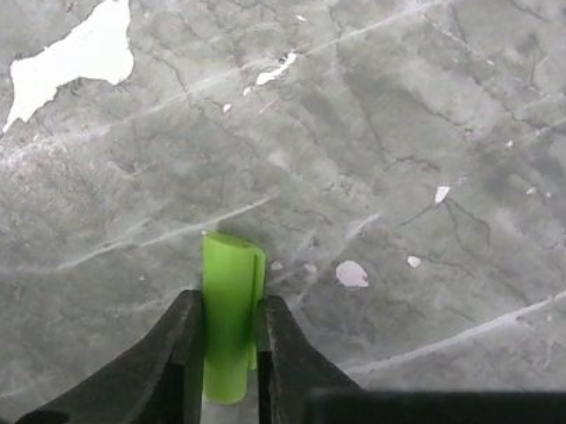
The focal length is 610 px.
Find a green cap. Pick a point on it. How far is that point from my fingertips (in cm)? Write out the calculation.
Where the fingertips would meet: pixel (233, 310), depth ≈ 14.9 cm
Green cap: pixel (231, 256), depth ≈ 14.0 cm
Forward = object depth - fingertip depth = 14.0 - 14.9 = -0.9 cm
Right of the fingertips ≈ 0.0 cm
Down from the fingertips ≈ -1.3 cm
Distance = √(forward² + right² + down²) = √((-0.9)² + 0.0² + (-1.3)²) = 1.6 cm
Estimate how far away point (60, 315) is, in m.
0.154
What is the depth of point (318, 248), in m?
0.148
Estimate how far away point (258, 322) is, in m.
0.133
